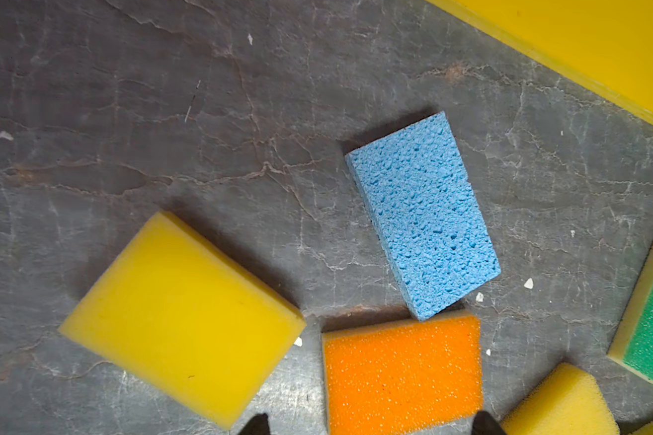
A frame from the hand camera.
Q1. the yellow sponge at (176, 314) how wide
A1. 9.7 centimeters.

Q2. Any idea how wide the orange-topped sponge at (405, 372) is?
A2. 7.2 centimeters.

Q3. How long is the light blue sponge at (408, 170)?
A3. 12.0 centimeters.

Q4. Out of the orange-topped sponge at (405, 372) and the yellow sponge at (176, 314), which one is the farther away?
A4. The orange-topped sponge.

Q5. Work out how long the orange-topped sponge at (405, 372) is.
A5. 11.3 centimeters.

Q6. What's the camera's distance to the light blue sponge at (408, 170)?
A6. 23.1 centimeters.

